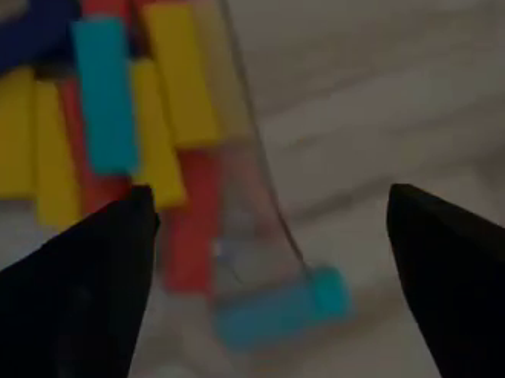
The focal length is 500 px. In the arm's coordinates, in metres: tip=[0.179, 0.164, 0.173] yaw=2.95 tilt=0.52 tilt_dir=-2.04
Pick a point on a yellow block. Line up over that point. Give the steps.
Yellow block: at (170, 196)
Where the gripper would land: (206, 204)
Offset right in the image: about -0.019 m
Offset up in the image: about 0.004 m
Image right, in the arm's axes = (cos(yaw), sin(yaw)) = (cos(2.95), sin(2.95)) = (-0.982, 0.190)
Image up, in the arm's axes = (-sin(yaw), cos(yaw)) = (-0.190, -0.982)
Move = offset right * image right + offset up * image up = -0.019 * (-0.982, 0.190) + 0.004 * (-0.190, -0.982) = (0.018, -0.008) m
New position = tip + move = (0.179, 0.164) + (0.018, -0.008) = (0.197, 0.156) m
Distance to move = sqrt(0.018^2 + (-0.008)^2) = 0.01970 m
Lined up before moving (within 0.02 m)? 0.01970 < 0.02, so yes
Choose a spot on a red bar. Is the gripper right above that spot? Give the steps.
Red bar: at (101, 189)
Where the gripper would land: (206, 204)
Offset right in the image: about -0.054 m
Offset up in the image: about 0.008 m
Image right, in the arm's axes = (cos(yaw), sin(yaw)) = (cos(2.95), sin(2.95)) = (-0.982, 0.190)
Image up, in the arm's axes = (-sin(yaw), cos(yaw)) = (-0.190, -0.982)
Move = offset right * image right + offset up * image up = -0.054 * (-0.982, 0.190) + 0.008 * (-0.190, -0.982) = (0.052, -0.018) m
New position = tip + move = (0.179, 0.164) + (0.052, -0.018) = (0.231, 0.146) m
Distance to move = sqrt(0.052^2 + (-0.018)^2) = 0.055 m
Lined up (within 0.02 m)? 0.055 >= 0.02, so no
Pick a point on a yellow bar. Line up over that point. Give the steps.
Yellow bar: at (9, 181)
Where the gripper would land: (206, 204)
Offset right in the image: about -0.101 m
Offset up in the image: about 0.012 m
Image right, in the arm's axes = (cos(yaw), sin(yaw)) = (cos(2.95), sin(2.95)) = (-0.982, 0.190)
Image up, in the arm's axes = (-sin(yaw), cos(yaw)) = (-0.190, -0.982)
Move = offset right * image right + offset up * image up = -0.101 * (-0.982, 0.190) + 0.012 * (-0.190, -0.982) = (0.097, -0.031) m
New position = tip + move = (0.179, 0.164) + (0.097, -0.031) = (0.276, 0.133) m
Distance to move = sqrt(0.097^2 + (-0.031)^2) = 0.102 m
Lined up before moving (within 0.02 m)? 0.102 >= 0.02, so no
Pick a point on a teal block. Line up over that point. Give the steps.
Teal block: at (98, 34)
Where the gripper would land: (206, 204)
Offset right in the image: about -0.056 m
Offset up in the image: about 0.084 m
Image right, in the arm's axes = (cos(yaw), sin(yaw)) = (cos(2.95), sin(2.95)) = (-0.982, 0.190)
Image up, in the arm's axes = (-sin(yaw), cos(yaw)) = (-0.190, -0.982)
Move = offset right * image right + offset up * image up = -0.056 * (-0.982, 0.190) + 0.084 * (-0.190, -0.982) = (0.039, -0.093) m
New position = tip + move = (0.179, 0.164) + (0.039, -0.093) = (0.218, 0.071) m
Distance to move = sqrt(0.039^2 + (-0.093)^2) = 0.101 m
Lined up before moving (within 0.02 m)? 0.101 >= 0.02, so no
